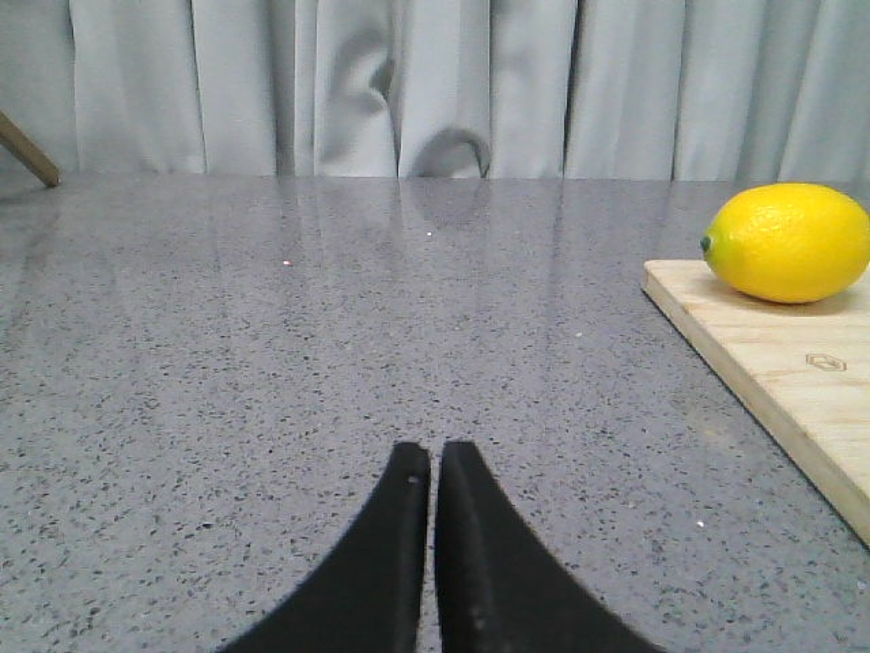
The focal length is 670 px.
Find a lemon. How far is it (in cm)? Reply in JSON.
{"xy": [791, 244], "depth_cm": 34.0}
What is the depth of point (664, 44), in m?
0.677
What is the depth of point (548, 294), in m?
0.428
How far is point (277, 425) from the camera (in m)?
0.286
